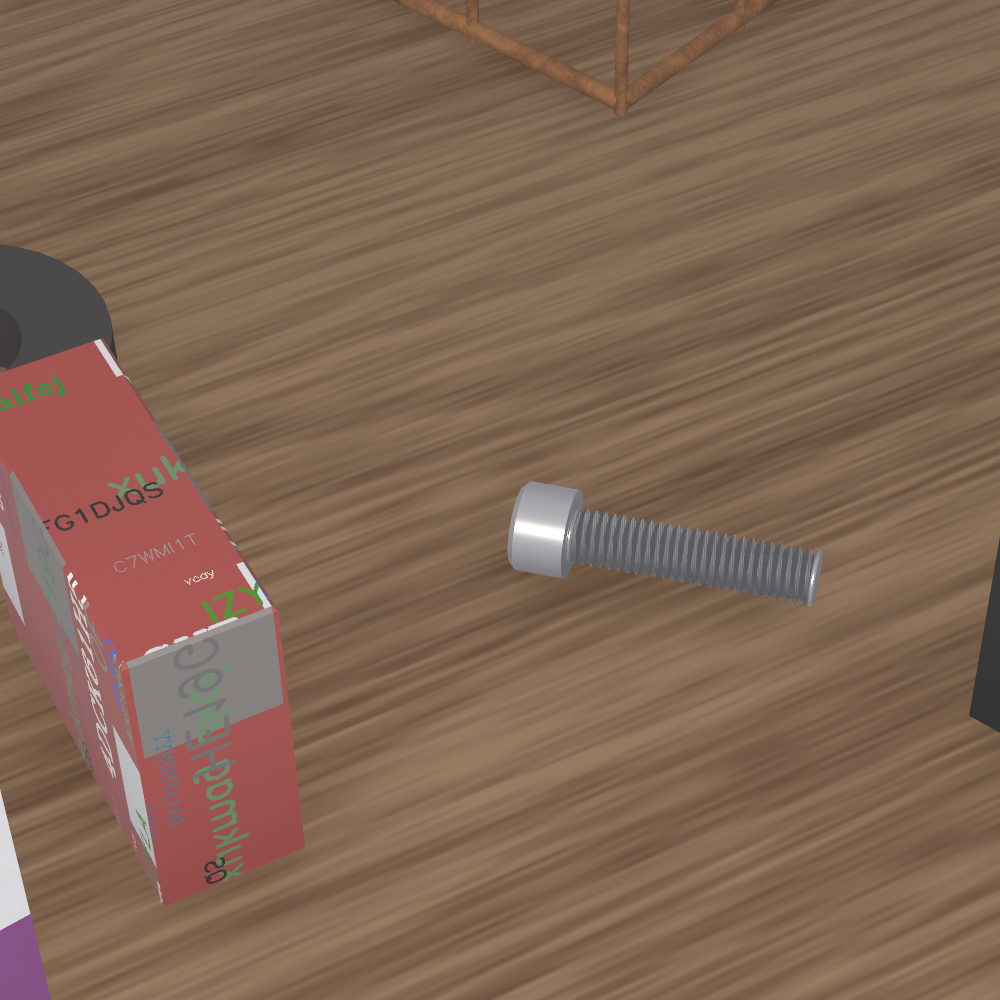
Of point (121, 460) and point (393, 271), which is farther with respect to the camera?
point (393, 271)

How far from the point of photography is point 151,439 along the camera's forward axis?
465 mm

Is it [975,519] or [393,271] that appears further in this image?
[393,271]

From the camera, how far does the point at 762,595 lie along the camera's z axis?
1.727 feet

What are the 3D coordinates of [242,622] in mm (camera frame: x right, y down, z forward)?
(-44, 21, 433)

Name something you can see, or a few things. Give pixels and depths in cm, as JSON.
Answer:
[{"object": "bolt", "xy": [649, 548], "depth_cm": 51.9}]

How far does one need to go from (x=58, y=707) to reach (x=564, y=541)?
0.106 m

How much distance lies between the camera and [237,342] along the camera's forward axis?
58.5 centimetres

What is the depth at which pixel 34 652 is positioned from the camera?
508mm

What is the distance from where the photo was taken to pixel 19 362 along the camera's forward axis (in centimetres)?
55.3

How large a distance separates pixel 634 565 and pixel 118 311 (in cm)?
14.9

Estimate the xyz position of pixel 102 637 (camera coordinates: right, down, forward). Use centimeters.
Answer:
(-6.7, 2.3, 43.2)

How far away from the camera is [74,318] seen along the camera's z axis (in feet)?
1.847

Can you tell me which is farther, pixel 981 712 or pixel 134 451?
pixel 981 712

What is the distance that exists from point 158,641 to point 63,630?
1.67 inches

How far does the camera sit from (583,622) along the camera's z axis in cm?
52.2

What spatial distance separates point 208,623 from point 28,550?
5.4 centimetres

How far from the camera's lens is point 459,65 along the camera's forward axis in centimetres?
66.2
